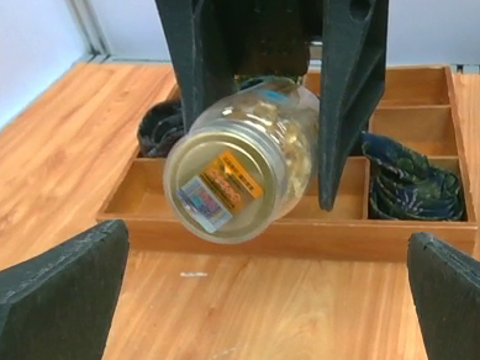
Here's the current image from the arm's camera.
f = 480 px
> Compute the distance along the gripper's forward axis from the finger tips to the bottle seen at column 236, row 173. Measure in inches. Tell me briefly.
Roughly 0.6 inches ahead of the tips.
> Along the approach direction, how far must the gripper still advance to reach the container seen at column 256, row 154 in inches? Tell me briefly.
0.8 inches forward.
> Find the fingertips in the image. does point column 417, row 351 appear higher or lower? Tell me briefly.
In the image, point column 417, row 351 appears lower than the fingertips.
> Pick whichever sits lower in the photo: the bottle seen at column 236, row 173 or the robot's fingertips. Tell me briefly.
The robot's fingertips are lower in the photo.
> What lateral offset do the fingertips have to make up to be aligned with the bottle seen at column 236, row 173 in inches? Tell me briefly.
Maybe 0.4 inches left.
